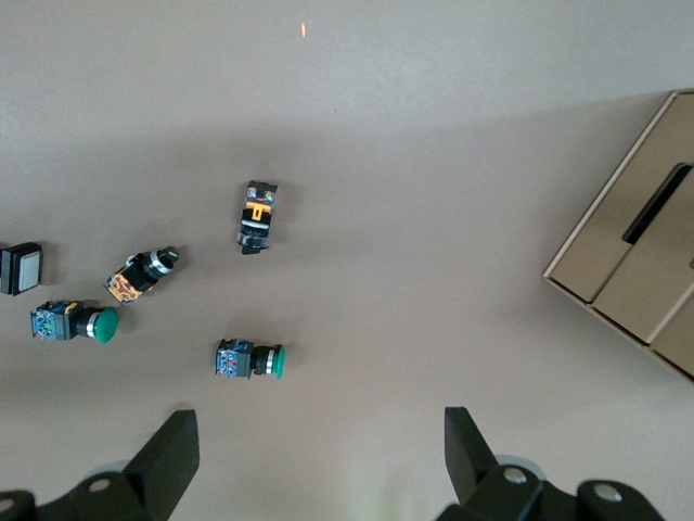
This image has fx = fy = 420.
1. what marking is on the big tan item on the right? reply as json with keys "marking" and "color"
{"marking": "thick bar", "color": "black"}
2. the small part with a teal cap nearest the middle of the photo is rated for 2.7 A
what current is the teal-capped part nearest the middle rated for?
it's rated for 2.7 A.
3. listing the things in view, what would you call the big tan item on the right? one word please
box
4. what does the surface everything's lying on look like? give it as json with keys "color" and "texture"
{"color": "light grey", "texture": "smooth"}
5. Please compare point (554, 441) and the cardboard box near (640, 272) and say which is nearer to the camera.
The cardboard box near (640, 272).
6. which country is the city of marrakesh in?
morocco
